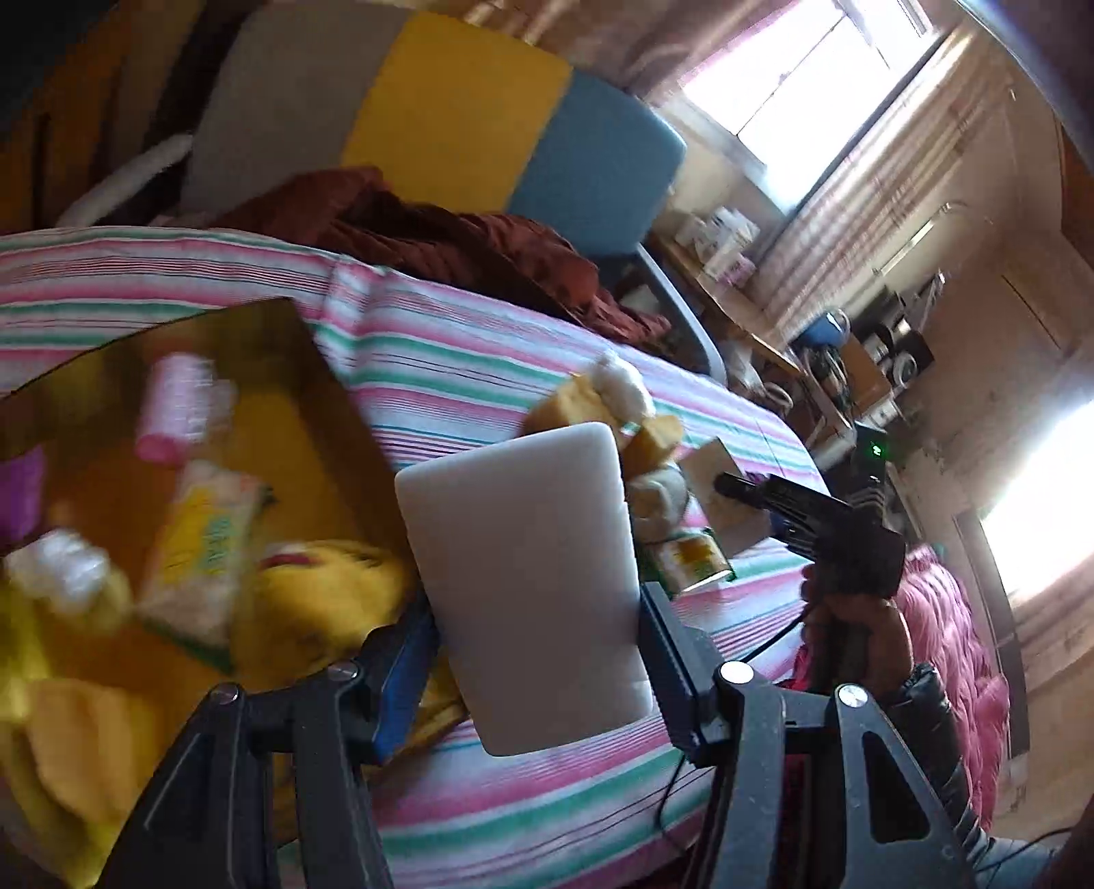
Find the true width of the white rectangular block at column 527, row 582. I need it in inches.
Looks like 2 inches.
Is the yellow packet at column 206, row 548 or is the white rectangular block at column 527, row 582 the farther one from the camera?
The yellow packet is farther.
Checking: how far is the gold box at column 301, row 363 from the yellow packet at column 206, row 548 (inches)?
The distance is about 6 inches.
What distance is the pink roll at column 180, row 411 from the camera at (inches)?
Somewhere near 7 inches.
